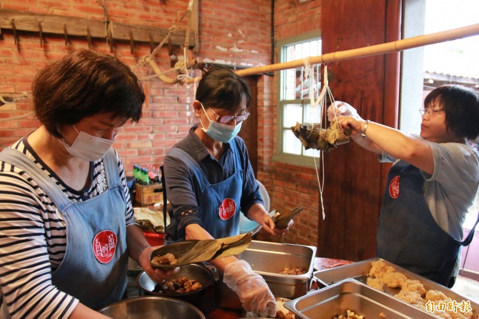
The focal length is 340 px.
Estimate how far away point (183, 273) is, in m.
1.46
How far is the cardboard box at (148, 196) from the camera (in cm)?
375.8
